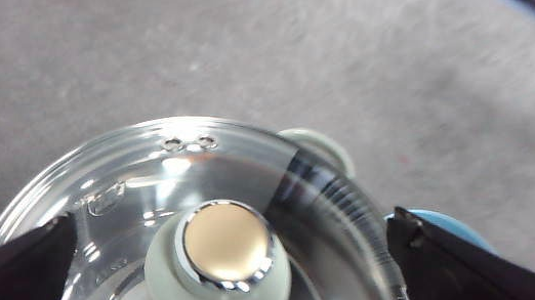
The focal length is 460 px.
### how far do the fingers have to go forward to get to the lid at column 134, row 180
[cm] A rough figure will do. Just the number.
17

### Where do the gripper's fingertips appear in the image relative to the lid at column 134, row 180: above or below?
below

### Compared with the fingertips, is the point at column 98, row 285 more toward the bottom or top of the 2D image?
bottom

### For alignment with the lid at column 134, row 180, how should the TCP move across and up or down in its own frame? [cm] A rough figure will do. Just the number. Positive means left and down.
(7, 7)

